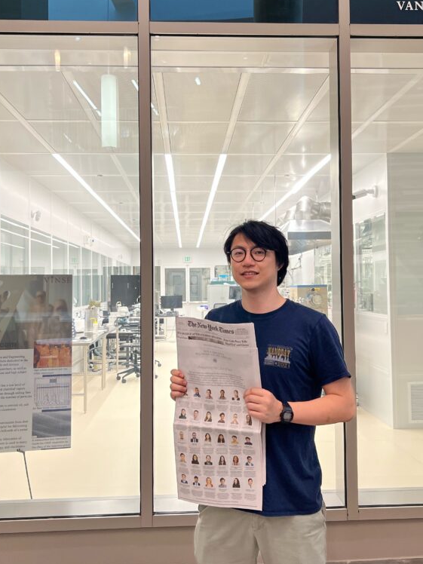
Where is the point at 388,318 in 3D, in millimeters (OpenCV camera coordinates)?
(1314, 269, 3722)

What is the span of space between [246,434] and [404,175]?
2.82 m

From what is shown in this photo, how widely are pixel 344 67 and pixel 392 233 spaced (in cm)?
133

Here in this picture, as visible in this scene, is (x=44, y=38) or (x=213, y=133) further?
(x=213, y=133)

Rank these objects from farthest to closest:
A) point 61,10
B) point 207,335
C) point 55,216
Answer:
point 55,216, point 61,10, point 207,335

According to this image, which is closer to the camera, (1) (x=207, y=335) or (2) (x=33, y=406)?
(1) (x=207, y=335)

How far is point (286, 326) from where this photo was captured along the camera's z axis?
1.43 m

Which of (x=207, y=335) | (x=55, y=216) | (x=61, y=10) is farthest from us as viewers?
(x=55, y=216)

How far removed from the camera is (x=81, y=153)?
2.93 metres

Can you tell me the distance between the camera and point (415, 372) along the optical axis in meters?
3.87

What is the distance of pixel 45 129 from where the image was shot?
2.96 m

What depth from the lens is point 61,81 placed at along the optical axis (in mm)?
2867

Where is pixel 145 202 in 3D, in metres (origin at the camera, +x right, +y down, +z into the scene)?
(-0.35, -0.42, 2.65)

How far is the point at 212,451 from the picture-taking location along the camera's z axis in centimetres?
143

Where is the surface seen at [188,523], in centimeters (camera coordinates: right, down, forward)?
(-12, 123, 260)

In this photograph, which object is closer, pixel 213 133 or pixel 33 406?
pixel 33 406

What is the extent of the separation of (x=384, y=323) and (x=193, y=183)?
69.0 inches

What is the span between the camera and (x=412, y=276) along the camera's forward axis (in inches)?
141

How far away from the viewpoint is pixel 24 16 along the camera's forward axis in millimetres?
2593

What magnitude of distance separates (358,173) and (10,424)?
241 centimetres

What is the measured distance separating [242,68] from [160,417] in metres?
2.20

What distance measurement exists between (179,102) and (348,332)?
6.20ft

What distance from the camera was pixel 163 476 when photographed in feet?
9.68
